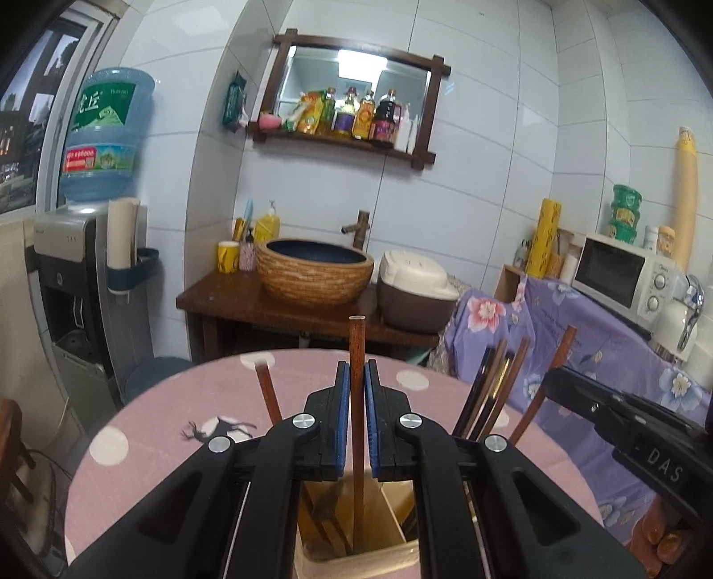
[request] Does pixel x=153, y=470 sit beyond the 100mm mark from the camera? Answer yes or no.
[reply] yes
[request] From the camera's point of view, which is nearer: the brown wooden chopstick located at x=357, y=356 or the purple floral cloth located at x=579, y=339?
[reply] Should be the brown wooden chopstick.
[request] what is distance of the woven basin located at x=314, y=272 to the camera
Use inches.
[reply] Roughly 28.2in from the viewpoint.
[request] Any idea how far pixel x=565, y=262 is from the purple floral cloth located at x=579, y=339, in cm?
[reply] Looks like 39.1cm.
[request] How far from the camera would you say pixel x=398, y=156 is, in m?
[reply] It's 0.970m away.
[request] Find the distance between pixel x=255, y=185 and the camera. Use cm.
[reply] It's roughly 100.4cm from the lens.
